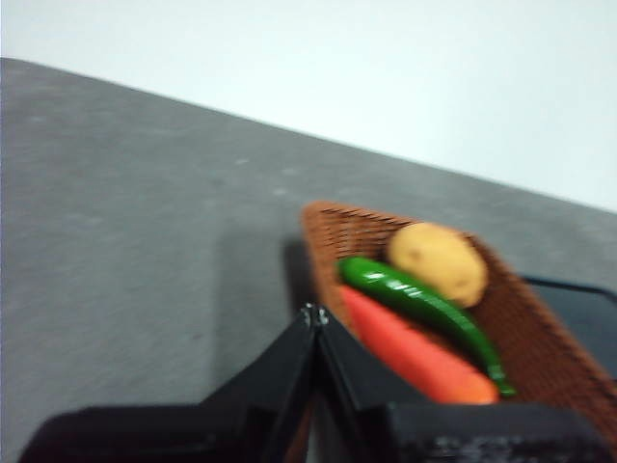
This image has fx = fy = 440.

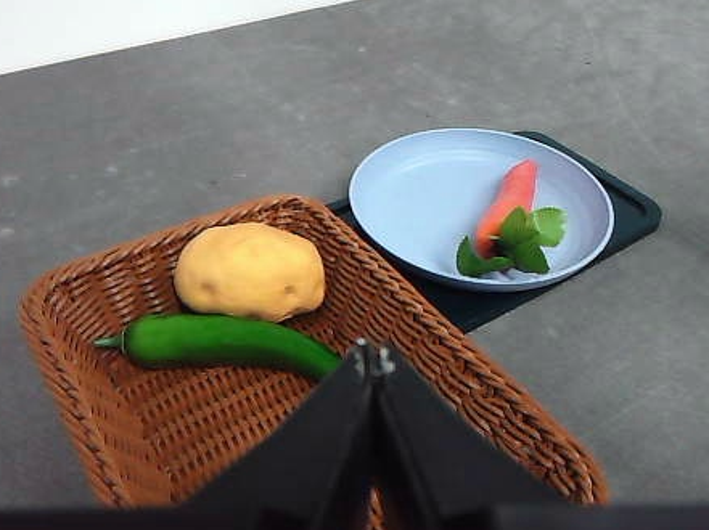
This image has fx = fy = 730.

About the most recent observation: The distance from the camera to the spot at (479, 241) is 52 centimetres.
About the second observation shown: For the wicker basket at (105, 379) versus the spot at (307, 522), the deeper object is the wicker basket at (105, 379).
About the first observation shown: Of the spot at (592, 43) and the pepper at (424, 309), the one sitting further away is the spot at (592, 43).
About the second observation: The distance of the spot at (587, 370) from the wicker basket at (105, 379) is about 29 centimetres.
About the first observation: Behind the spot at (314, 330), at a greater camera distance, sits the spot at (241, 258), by 28 centimetres.
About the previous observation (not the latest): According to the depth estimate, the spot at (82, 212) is 38 centimetres from the camera.
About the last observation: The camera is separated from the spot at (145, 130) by 67 centimetres.
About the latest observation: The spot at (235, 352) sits 43 centimetres from the camera.
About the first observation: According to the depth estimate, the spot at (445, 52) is 75 centimetres from the camera.
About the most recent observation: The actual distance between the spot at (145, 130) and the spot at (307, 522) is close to 64 centimetres.
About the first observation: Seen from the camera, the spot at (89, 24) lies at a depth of 64 centimetres.
